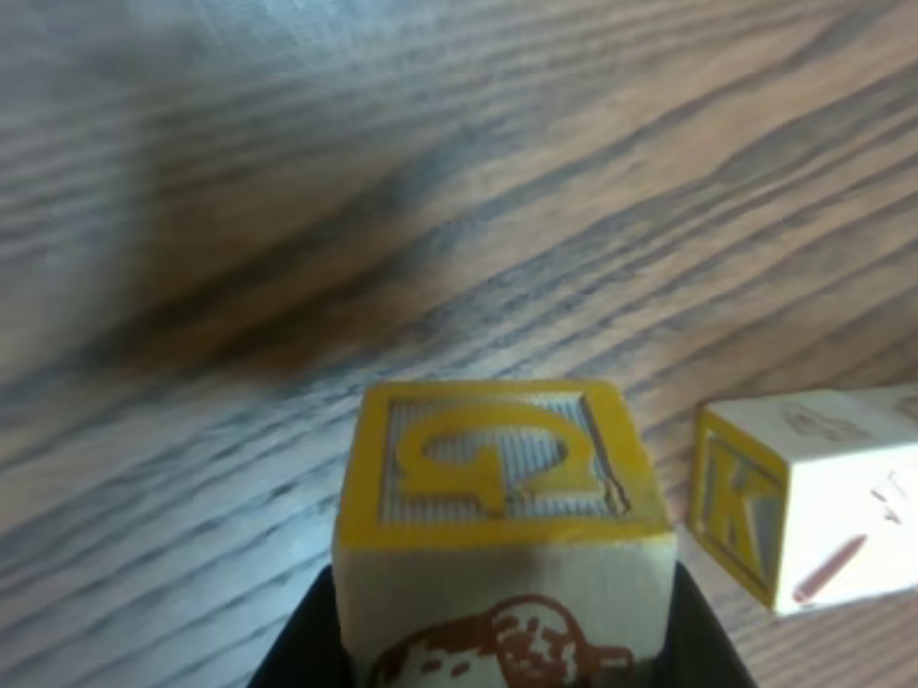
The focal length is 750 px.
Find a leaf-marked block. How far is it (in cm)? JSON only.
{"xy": [505, 544], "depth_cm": 6.9}
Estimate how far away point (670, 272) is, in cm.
13.9
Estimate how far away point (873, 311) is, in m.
0.154
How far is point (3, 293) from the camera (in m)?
0.109
